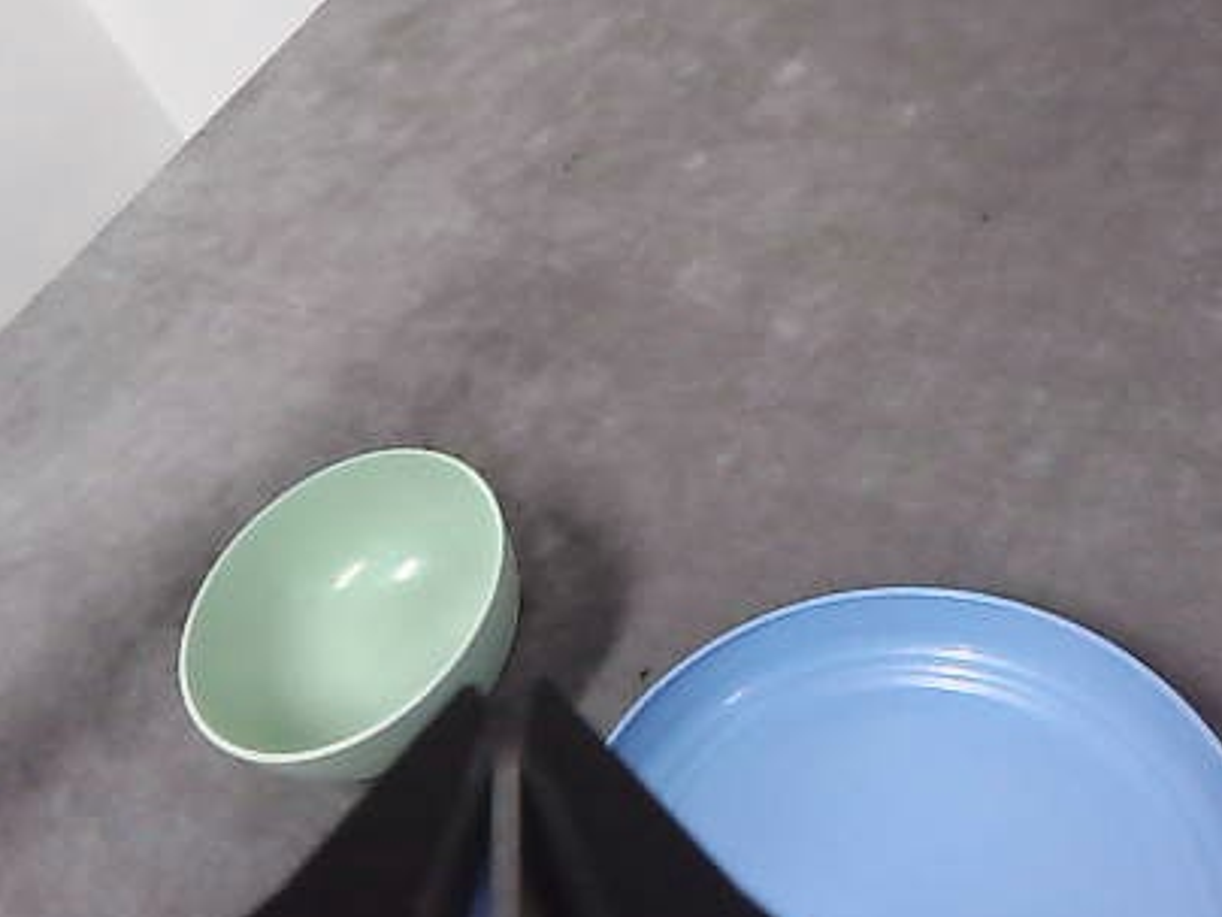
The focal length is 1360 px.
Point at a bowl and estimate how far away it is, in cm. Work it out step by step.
Position in the image: (349, 649)
Endpoints: (204, 734), (497, 501)
Apparent size = √((497 − 204)² + (734 − 501)²) = 374 px
True size ≈ 13.6 cm
Distance from the camera = focal length × true size / apparent size = 1360 × 13.6 / 374 = 49.5 cm
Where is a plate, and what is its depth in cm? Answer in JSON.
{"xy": [957, 864], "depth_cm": 39.5}
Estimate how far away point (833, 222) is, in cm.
60.0
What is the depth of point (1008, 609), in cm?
41.8
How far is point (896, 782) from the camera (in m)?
0.42
